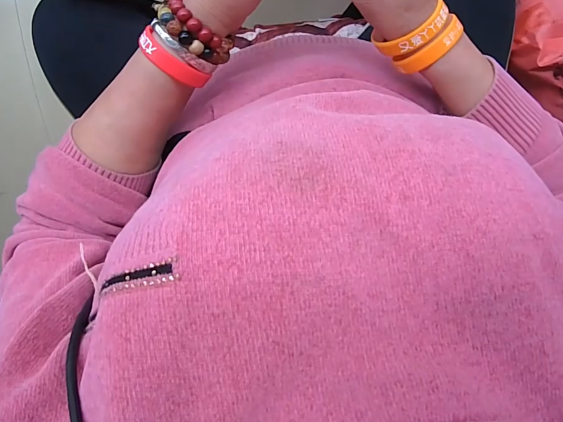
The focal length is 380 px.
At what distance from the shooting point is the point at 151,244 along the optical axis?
5.75 inches

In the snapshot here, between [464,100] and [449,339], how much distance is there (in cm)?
18.3

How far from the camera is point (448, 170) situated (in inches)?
6.02

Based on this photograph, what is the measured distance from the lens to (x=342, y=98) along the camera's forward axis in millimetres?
209

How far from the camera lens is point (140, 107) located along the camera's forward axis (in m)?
0.24

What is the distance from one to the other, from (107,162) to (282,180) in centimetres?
16.4

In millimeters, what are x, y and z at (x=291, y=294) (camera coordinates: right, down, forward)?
(4, 31, 139)

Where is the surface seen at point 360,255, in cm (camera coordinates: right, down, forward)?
(3.1, 1.8, 14.9)

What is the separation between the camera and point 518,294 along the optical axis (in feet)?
0.42

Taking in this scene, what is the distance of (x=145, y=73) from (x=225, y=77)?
0.08 meters

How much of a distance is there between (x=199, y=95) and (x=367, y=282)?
0.22 meters

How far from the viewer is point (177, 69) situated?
0.24 meters

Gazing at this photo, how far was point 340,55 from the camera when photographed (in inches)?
11.41

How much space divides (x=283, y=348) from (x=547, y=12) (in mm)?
724

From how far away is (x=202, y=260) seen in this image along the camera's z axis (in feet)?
0.46

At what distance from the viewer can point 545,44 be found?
0.49 meters

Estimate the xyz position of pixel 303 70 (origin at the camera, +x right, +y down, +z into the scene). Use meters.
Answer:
(0.017, -0.107, 0.278)
